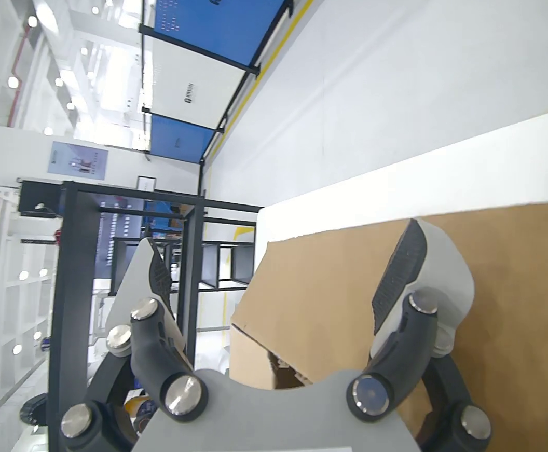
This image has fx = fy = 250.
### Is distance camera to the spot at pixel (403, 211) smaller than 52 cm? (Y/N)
Y.

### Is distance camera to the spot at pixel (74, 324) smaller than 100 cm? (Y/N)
Y.

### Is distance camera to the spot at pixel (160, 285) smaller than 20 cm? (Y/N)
Y.

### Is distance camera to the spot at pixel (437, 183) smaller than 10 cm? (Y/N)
N.

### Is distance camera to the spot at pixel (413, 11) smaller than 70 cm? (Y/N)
N.

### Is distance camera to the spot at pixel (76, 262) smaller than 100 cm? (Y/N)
Y.

